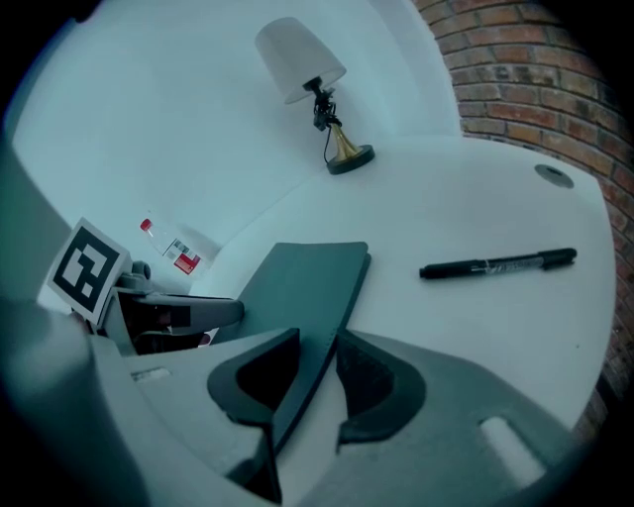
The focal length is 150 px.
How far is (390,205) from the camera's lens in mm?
177

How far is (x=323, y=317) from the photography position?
0.120 meters

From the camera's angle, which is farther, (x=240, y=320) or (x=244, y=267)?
(x=244, y=267)

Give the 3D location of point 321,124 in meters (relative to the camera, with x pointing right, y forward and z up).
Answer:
(0.009, 0.265, 0.279)

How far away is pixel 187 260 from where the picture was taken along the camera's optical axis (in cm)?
34.0

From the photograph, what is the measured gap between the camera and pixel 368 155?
0.313 m

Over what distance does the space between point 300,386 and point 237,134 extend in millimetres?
528

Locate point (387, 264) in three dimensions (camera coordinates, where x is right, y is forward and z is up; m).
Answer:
(0.063, 0.126, -0.011)

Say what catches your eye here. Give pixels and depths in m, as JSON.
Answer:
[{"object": "notebook", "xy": [297, 277], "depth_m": 0.152}]

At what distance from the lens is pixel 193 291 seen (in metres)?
0.357

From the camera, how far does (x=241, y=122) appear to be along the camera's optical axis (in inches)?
11.92

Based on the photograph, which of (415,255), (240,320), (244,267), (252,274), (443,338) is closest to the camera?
(443,338)

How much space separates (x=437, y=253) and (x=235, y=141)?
500 mm

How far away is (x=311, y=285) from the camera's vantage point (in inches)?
5.51

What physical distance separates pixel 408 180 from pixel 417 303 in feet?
0.616

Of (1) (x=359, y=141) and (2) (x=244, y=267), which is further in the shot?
(1) (x=359, y=141)

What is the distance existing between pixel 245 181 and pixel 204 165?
0.418 ft

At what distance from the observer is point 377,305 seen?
108mm
